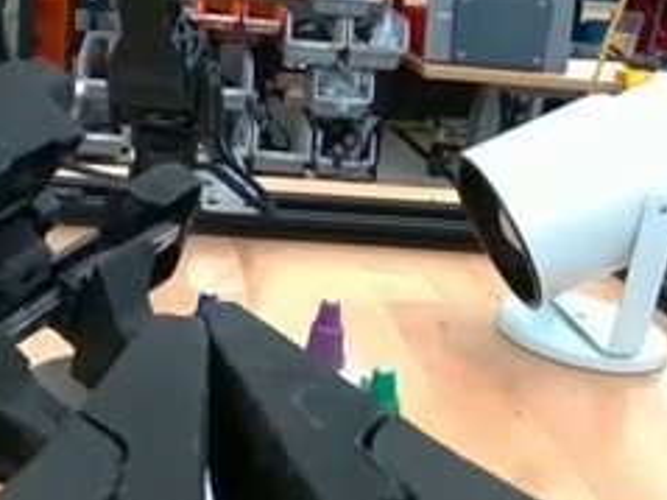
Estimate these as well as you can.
1. What's the range from the camera to the surface at (392,48)?
About 2.26 m.
2. Estimate how far from the lens the surface at (662,43) is.
About 4.05 m.
3. The surface at (339,104) and the surface at (615,400): which one is nearer to the camera?
The surface at (615,400).
4. What's the length of the vector from the surface at (149,431) to the surface at (662,43)?
About 4.28 m.
